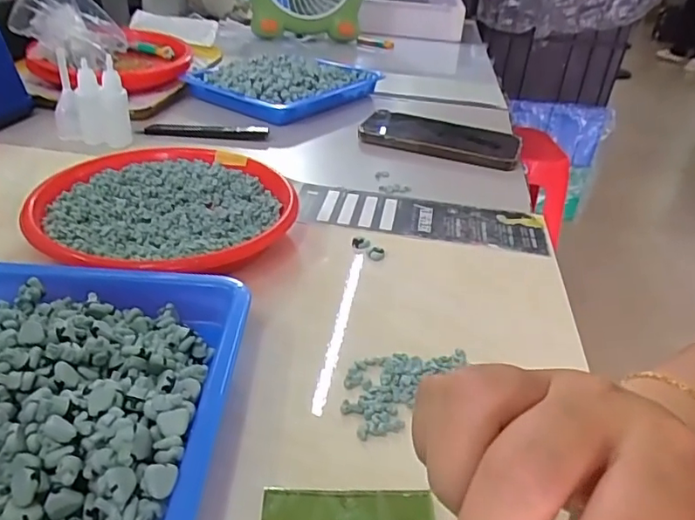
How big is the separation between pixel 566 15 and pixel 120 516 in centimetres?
225.4

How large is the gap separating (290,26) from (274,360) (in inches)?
35.84

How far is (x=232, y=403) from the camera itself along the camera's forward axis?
26.3cm

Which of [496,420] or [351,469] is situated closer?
[496,420]

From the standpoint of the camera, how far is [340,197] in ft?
1.559

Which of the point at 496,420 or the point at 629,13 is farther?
the point at 629,13

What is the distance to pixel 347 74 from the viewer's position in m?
0.725

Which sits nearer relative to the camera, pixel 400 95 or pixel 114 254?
pixel 114 254

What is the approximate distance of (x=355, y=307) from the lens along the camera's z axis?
34.1 cm

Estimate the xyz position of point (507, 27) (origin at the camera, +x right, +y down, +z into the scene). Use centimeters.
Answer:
(57.9, -84.0, 201.0)

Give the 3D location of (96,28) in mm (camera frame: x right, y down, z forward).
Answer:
(-288, -266, 638)

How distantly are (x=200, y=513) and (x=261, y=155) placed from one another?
1.309ft

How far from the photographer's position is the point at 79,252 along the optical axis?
0.326 meters

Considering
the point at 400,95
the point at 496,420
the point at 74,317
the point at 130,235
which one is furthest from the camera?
the point at 400,95

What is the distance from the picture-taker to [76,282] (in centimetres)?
30.4

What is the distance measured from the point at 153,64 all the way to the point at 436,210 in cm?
44.2

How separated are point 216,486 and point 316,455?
0.045 meters

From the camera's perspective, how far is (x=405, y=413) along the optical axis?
10.63 inches

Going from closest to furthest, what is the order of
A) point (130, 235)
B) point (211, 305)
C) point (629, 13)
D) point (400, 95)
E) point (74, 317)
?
1. point (74, 317)
2. point (211, 305)
3. point (130, 235)
4. point (400, 95)
5. point (629, 13)

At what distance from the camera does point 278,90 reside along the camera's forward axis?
619 millimetres

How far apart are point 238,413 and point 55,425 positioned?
0.081m

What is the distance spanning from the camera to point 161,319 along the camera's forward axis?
0.300 m

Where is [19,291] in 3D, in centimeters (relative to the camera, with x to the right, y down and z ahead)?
(-17.6, 1.7, 29.8)
